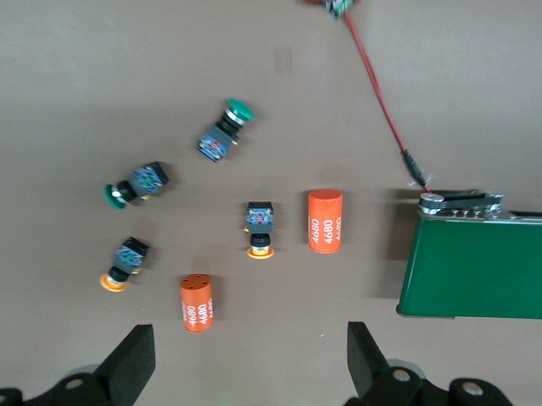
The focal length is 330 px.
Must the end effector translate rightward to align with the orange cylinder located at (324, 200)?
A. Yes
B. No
A
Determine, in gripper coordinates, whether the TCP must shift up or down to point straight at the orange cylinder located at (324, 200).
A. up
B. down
A
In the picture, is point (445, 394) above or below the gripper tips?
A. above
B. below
B
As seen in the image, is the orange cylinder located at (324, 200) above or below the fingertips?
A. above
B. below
A
